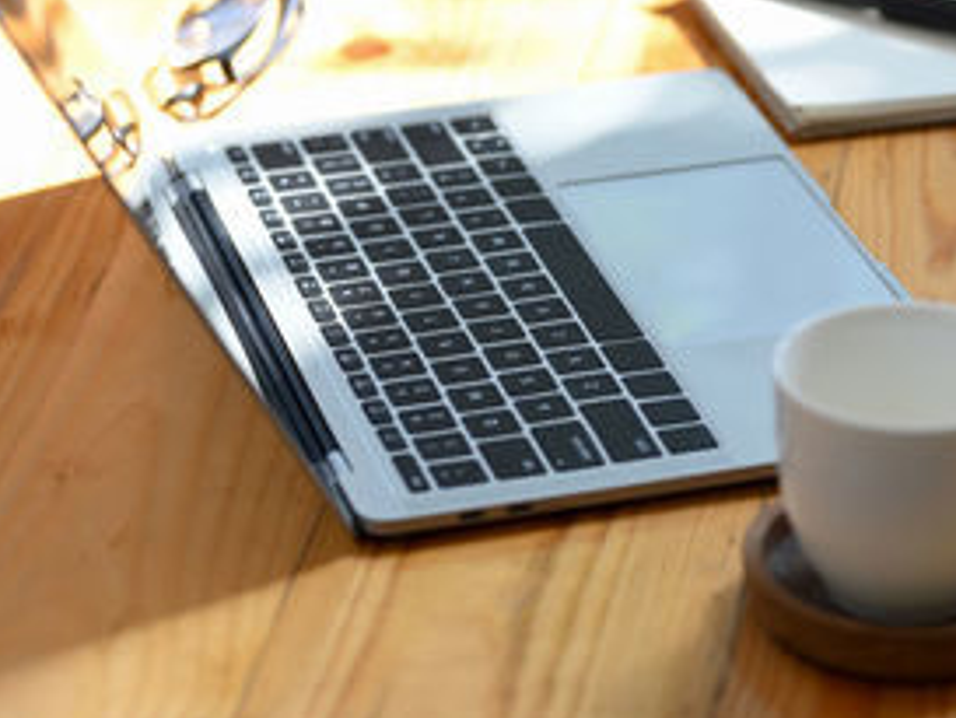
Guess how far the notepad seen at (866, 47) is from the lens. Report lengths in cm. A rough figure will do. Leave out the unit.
132

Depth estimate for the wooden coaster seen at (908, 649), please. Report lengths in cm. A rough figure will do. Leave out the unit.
97

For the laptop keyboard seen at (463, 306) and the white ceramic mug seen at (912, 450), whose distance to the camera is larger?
laptop keyboard

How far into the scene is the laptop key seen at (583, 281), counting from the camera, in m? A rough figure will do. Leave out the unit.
1.15

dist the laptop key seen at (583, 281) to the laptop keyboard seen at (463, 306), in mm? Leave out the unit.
45

